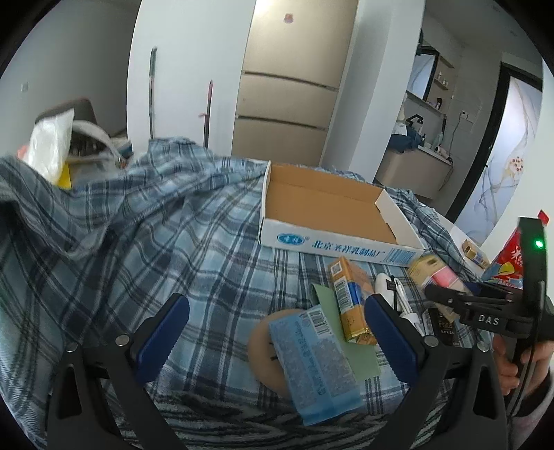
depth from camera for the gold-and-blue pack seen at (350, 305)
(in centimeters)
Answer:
16.8 cm.
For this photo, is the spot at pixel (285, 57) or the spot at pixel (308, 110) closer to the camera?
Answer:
The spot at pixel (285, 57).
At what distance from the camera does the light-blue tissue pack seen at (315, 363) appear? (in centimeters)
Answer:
11.4 cm.
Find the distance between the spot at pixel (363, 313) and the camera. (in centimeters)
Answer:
16.2 cm.
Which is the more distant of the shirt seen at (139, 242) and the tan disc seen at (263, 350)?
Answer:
The shirt.
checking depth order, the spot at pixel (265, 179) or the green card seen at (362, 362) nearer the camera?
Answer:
The green card seen at (362, 362).
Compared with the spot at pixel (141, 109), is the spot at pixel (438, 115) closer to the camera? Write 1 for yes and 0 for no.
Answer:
0
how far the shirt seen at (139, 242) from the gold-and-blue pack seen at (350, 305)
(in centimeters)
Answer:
22.5 cm.
